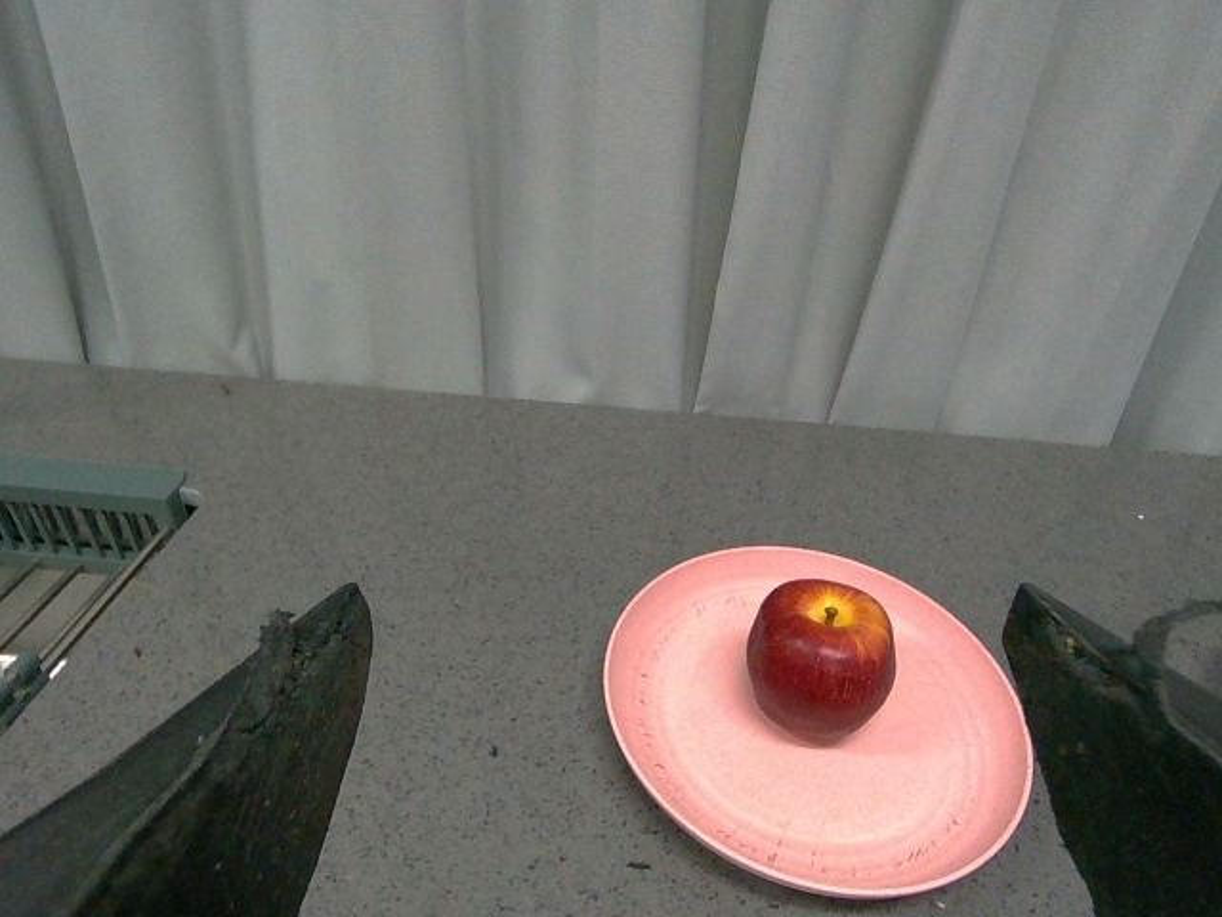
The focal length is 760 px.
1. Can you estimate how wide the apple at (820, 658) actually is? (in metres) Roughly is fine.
About 0.07 metres.
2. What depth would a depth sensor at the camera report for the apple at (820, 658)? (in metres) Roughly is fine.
I'd say 0.37 metres.
